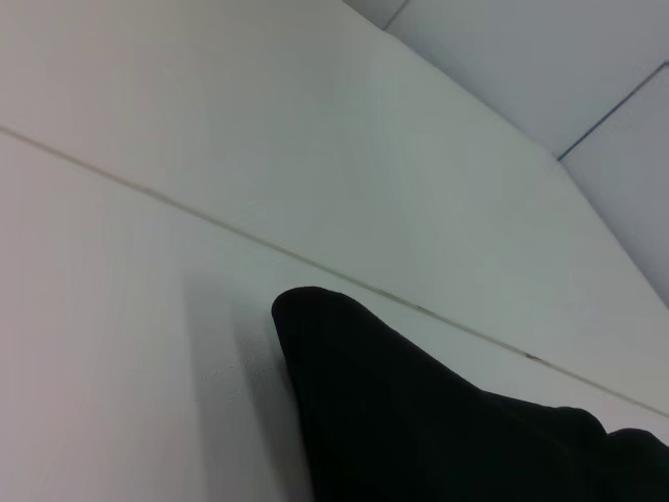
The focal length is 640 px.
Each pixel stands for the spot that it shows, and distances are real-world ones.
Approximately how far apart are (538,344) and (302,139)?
228 mm

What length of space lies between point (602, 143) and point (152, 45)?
85.4 centimetres

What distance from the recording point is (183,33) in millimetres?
421

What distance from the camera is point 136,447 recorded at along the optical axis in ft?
0.625

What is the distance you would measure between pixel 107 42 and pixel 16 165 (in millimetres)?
136

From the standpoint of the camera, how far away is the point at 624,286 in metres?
0.780

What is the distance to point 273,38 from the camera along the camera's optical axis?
1.761ft

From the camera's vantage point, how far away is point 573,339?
529 millimetres

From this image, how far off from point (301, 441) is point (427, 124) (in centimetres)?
50.4

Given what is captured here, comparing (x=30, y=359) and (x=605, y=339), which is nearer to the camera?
(x=30, y=359)

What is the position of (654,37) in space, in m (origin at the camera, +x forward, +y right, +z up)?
(0.957, 0.488, 0.325)

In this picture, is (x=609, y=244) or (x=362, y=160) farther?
(x=609, y=244)

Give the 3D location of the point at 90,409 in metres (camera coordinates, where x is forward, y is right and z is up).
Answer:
(0.189, -0.070, -0.045)

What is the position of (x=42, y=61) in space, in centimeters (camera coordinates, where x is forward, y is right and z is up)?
(29.5, -13.0, 8.9)

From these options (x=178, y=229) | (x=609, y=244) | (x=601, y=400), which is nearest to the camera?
(x=178, y=229)

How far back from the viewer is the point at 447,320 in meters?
0.394

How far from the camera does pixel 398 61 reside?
2.599 ft

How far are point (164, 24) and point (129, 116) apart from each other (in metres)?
0.129

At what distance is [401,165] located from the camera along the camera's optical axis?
1.764ft

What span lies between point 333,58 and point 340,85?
0.189 feet

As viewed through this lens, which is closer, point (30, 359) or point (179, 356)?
point (30, 359)

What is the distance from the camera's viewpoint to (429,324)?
1.229ft

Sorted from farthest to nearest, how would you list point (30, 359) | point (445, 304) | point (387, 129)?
point (387, 129) > point (445, 304) > point (30, 359)
